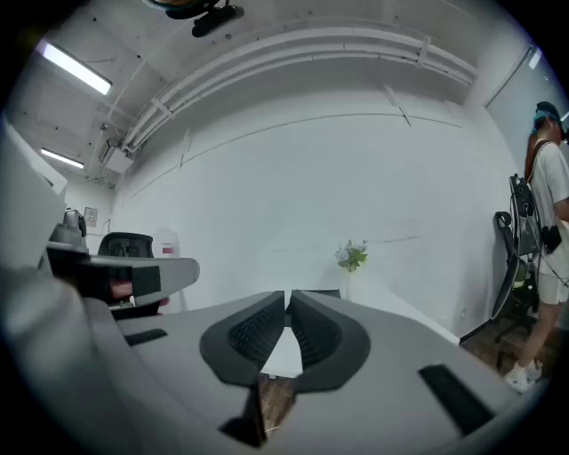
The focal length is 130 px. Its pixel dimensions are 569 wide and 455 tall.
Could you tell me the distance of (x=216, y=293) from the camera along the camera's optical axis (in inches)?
38.01

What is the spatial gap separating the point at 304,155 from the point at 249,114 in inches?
35.49

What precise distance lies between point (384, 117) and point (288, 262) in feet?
4.87

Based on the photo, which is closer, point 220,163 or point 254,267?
point 254,267

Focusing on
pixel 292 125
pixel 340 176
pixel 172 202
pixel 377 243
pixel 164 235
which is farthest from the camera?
pixel 172 202

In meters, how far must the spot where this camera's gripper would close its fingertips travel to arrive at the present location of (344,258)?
0.57

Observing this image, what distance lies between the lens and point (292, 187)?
3.087ft

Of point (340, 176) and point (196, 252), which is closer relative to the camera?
point (340, 176)

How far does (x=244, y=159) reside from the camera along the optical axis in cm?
108.6

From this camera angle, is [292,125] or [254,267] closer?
[254,267]

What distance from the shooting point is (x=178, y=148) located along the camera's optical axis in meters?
1.42

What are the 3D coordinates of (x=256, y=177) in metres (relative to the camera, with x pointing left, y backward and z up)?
(0.244, -1.026, 0.390)

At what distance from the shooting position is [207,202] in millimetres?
1115

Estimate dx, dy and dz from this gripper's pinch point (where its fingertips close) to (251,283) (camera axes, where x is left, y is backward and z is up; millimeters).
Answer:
(251, -802, -358)

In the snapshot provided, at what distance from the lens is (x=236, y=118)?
1230 mm

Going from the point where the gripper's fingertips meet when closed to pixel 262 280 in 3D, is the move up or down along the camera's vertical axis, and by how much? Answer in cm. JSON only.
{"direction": "down", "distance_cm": 32.6}

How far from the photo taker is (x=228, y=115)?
127.8 centimetres

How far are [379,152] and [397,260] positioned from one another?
31.09 inches

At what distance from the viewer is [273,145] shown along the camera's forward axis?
1.04m

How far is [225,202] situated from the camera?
1.06 m

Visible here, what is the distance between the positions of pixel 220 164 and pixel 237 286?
3.614 ft

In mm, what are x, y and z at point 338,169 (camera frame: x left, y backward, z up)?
(-364, -884, 404)

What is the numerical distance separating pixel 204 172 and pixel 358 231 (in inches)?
57.51

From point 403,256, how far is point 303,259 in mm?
659

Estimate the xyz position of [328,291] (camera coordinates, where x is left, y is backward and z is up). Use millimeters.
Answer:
(-219, -657, -350)

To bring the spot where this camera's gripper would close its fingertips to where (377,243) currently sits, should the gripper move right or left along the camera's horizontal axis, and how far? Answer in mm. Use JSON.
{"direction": "right", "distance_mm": 576}

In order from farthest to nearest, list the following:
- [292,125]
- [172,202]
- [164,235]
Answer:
[172,202]
[164,235]
[292,125]
